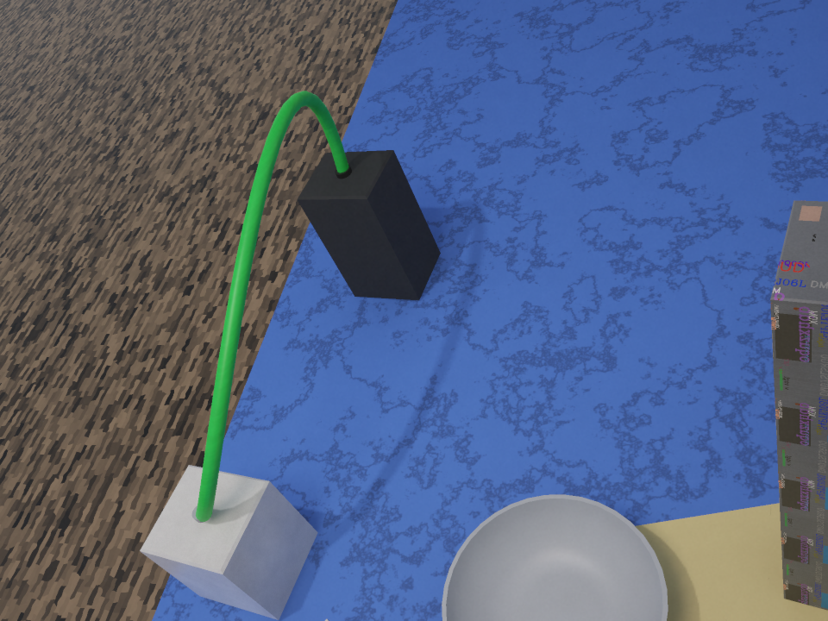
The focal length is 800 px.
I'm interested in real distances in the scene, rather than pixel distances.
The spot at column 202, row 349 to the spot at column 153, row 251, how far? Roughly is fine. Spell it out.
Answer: Fifty-six centimetres.
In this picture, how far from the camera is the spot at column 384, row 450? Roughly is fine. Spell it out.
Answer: Sixty-nine centimetres.
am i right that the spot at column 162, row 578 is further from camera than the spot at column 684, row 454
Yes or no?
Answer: Yes.
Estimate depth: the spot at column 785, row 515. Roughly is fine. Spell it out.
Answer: Forty-two centimetres.
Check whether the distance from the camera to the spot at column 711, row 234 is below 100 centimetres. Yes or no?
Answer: Yes.
